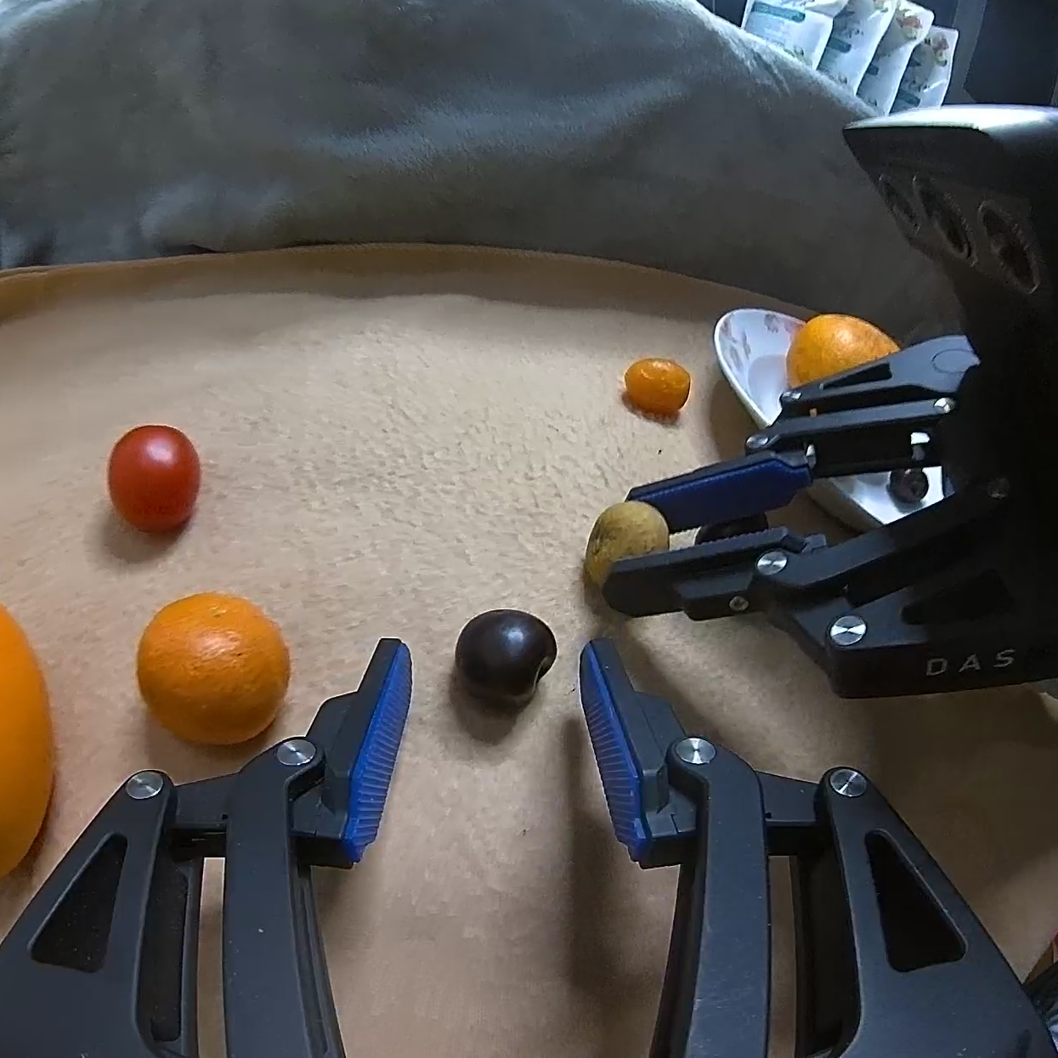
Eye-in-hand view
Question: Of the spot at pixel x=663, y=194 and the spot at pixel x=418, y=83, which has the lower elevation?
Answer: The spot at pixel x=663, y=194.

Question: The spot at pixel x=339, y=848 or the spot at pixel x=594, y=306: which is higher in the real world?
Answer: The spot at pixel x=339, y=848.

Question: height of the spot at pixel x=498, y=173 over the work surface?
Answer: 0.063 meters.

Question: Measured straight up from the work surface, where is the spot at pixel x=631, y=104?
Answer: 0.112 meters.

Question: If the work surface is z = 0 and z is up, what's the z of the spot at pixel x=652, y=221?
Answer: 0.050 meters.

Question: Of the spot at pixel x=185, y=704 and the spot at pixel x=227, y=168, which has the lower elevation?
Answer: The spot at pixel x=185, y=704.

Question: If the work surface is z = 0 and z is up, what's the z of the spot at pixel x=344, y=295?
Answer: 0.000 meters.

